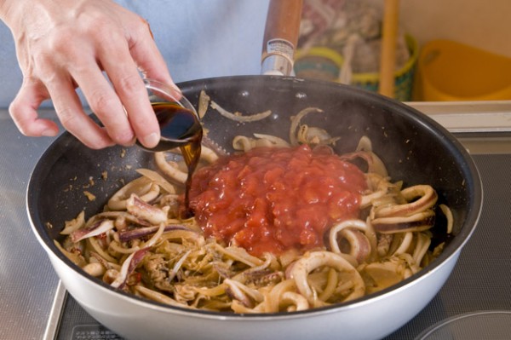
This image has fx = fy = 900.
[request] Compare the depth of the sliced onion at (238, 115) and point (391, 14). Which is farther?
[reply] Point (391, 14)
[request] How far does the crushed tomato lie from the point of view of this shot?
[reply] 54.0 cm
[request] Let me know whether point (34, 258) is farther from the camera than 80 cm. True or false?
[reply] False
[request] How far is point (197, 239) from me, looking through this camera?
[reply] 52.8 cm
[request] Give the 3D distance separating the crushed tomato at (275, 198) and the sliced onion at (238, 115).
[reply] 9.2 cm
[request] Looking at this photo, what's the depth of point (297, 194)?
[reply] 54.5 cm
